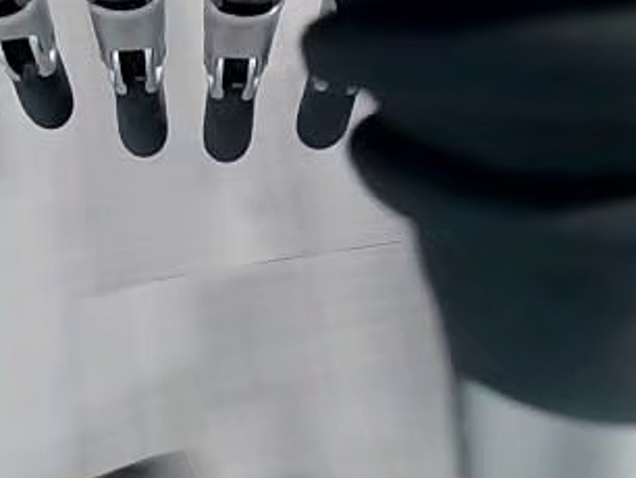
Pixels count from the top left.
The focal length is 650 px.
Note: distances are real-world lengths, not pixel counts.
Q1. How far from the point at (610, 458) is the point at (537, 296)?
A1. About 2.4 centimetres.

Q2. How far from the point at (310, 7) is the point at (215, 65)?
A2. About 51.0 centimetres.

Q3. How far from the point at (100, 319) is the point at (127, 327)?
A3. About 2.4 centimetres.

